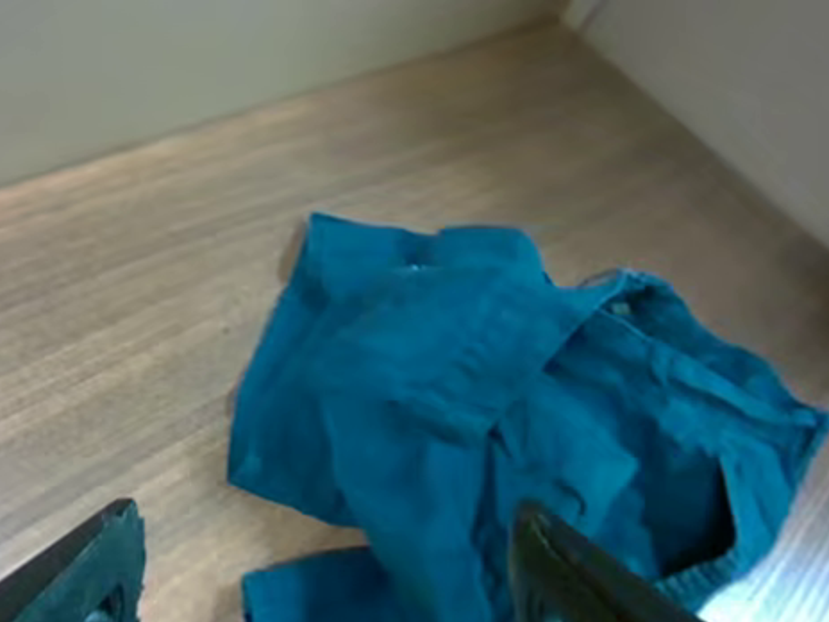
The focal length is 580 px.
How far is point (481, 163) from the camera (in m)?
0.561
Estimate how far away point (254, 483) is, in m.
0.352
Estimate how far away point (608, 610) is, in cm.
6.3
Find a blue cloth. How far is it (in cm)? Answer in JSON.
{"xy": [460, 390], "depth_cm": 29.4}
